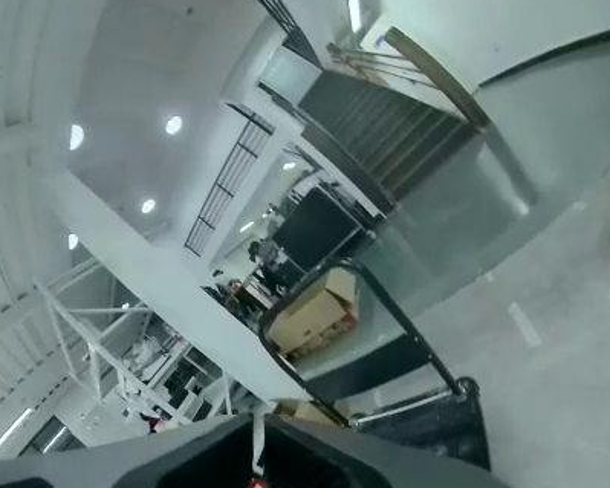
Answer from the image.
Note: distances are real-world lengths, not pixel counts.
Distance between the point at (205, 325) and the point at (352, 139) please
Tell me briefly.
About 11.9 ft, straight-line.

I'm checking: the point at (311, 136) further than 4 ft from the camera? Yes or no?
Yes.

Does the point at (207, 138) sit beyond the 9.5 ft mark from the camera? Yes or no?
Yes.

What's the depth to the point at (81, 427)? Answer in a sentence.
The camera is 8.3 ft from the point at (81, 427).

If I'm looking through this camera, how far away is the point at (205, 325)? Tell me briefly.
4.3 ft from the camera.

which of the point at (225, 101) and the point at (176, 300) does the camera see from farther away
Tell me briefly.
the point at (225, 101)

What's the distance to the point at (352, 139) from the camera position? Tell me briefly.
12.6 ft.

